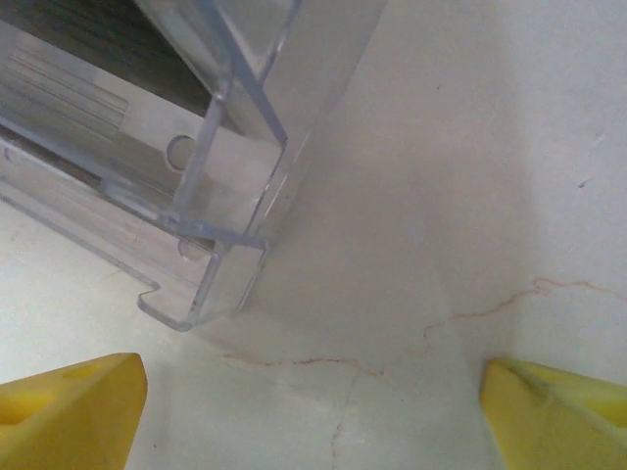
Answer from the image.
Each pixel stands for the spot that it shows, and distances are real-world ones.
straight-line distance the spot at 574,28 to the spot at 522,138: 2.5 cm
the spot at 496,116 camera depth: 8.7 cm
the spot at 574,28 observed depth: 8.3 cm
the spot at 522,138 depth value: 8.7 cm
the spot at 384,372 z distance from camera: 9.7 cm
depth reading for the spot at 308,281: 9.9 cm
